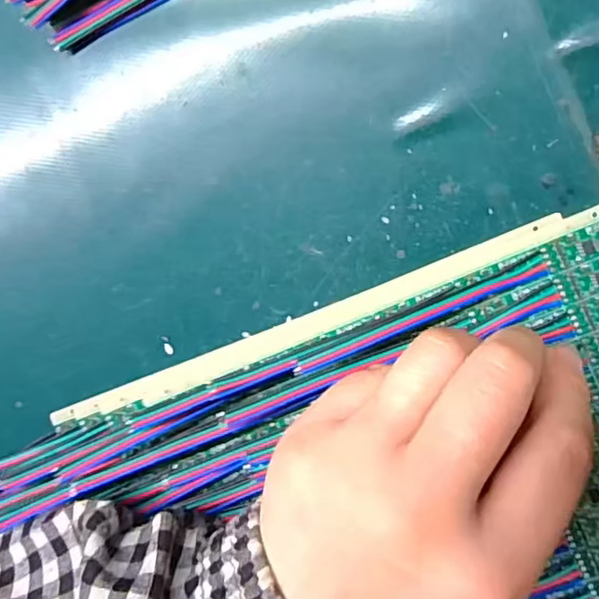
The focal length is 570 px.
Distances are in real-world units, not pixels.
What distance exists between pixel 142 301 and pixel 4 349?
6.7 cm

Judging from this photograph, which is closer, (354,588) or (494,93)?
(354,588)

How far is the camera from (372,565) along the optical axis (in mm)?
152

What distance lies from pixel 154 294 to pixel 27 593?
111mm

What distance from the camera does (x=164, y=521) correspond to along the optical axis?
0.199m

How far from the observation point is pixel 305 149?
218 millimetres

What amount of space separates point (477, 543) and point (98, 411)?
0.160 meters

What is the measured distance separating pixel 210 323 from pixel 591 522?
0.160 metres

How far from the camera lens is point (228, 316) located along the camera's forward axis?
0.770ft

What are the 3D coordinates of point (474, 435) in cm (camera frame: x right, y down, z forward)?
(4.4, 3.3, 14.8)

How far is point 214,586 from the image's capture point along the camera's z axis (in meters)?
0.186

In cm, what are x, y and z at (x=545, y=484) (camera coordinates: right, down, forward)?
(6.4, 4.6, 15.2)

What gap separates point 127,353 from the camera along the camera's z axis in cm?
24.6

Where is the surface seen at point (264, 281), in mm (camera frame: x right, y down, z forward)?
(-13, -9, 230)

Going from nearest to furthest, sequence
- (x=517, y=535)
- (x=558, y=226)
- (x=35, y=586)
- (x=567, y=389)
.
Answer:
(x=517, y=535), (x=567, y=389), (x=558, y=226), (x=35, y=586)

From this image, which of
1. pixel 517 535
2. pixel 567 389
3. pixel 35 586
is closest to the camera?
pixel 517 535

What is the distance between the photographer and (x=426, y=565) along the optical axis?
14.3 centimetres

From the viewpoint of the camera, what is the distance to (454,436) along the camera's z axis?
0.149m

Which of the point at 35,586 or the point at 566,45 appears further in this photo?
the point at 35,586

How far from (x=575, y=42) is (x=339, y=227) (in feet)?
0.361

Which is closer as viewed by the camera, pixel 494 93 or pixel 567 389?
pixel 567 389

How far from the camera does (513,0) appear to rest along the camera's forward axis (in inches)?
7.63

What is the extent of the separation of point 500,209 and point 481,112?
0.037m
